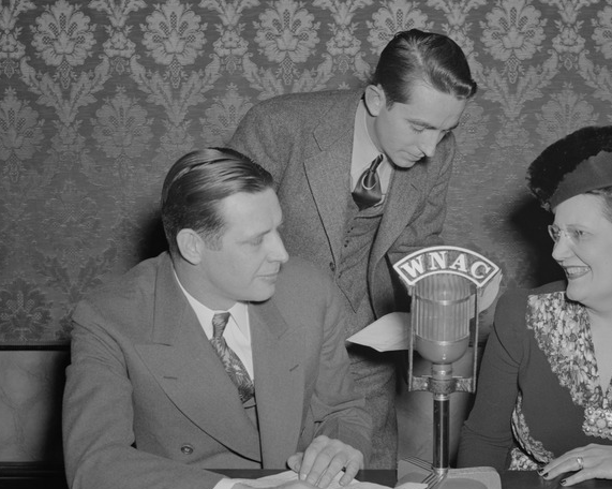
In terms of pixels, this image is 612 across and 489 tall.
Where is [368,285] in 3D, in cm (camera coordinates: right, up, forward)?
(22, -15, 333)

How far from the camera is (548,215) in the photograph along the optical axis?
4085 mm

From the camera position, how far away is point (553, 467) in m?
2.07

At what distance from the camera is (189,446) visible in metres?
2.39

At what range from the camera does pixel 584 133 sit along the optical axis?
239cm

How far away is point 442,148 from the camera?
128 inches

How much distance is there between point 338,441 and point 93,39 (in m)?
2.30

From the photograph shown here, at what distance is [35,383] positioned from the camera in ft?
14.0

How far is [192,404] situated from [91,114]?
6.34 ft

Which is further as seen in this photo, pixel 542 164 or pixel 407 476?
pixel 542 164

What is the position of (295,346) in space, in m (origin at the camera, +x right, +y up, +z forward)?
(-0.03, -0.27, 2.48)

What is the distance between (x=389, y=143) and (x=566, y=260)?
2.54 ft

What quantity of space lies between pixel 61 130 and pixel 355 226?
57.1 inches

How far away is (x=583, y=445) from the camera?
2.45 meters

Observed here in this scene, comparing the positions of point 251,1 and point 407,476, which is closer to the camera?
point 407,476

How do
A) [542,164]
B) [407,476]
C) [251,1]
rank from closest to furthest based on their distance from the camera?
1. [407,476]
2. [542,164]
3. [251,1]

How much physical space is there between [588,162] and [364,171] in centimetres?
90

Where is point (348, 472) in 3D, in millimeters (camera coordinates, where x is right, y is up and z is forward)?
(98, -516, 2114)

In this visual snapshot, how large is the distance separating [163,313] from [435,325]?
75 centimetres

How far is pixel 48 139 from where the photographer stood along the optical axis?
13.0 ft

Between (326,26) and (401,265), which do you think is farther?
(326,26)

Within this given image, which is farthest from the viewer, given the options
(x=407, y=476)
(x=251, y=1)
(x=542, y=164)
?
(x=251, y=1)

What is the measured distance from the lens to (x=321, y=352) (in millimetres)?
2575
